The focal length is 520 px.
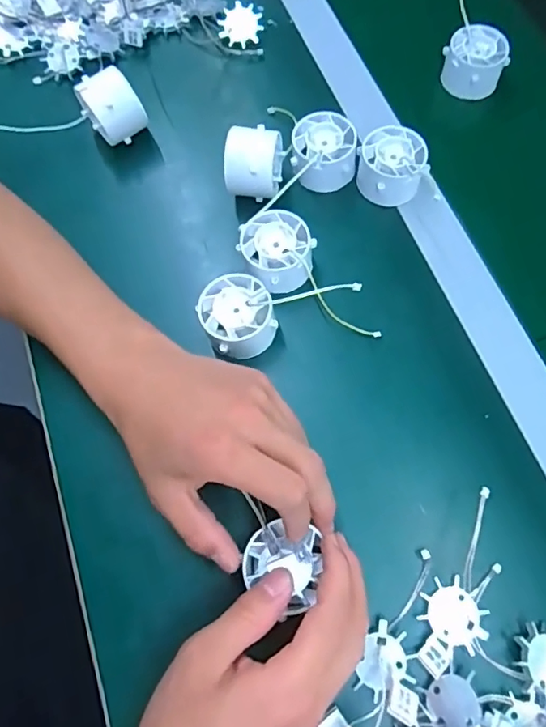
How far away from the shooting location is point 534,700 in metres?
0.29

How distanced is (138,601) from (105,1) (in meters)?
0.52

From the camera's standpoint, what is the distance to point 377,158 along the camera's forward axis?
0.38 meters

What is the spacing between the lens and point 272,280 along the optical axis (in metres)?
0.36

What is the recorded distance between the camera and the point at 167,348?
1.063ft

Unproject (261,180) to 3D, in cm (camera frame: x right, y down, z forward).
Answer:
(-0.8, -13.7, 38.2)

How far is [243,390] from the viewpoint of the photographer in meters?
0.29

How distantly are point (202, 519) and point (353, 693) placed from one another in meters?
0.13

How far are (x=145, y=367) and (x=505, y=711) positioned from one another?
275 mm

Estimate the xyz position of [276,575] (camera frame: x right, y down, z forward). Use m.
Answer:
(0.003, 0.111, 0.281)

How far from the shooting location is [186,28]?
0.48 m

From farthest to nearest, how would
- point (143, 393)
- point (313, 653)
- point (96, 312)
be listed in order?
point (96, 312), point (143, 393), point (313, 653)

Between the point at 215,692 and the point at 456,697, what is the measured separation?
137 mm

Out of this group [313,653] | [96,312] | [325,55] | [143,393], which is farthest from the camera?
[325,55]

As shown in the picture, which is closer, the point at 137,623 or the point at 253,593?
the point at 253,593

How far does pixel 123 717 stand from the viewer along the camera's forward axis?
0.970 ft

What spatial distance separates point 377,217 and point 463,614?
286 mm

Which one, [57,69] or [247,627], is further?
[57,69]

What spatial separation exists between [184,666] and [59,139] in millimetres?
408

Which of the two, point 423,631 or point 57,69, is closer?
point 423,631

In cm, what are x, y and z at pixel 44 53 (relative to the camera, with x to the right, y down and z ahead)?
(-20.4, -27.9, 47.0)

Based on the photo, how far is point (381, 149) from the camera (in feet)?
1.25

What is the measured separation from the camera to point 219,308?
356 mm
